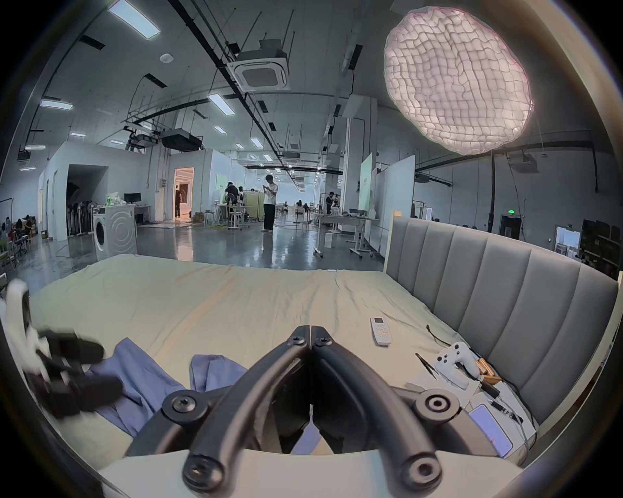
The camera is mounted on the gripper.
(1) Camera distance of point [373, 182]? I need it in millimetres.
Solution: Estimated at 3653 millimetres.
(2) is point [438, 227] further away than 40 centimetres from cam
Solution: yes
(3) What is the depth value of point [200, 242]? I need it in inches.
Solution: Maybe 142.1 inches.
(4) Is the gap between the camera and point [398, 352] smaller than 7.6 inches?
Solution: no
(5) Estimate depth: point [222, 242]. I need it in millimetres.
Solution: Somewhere near 3670 millimetres.
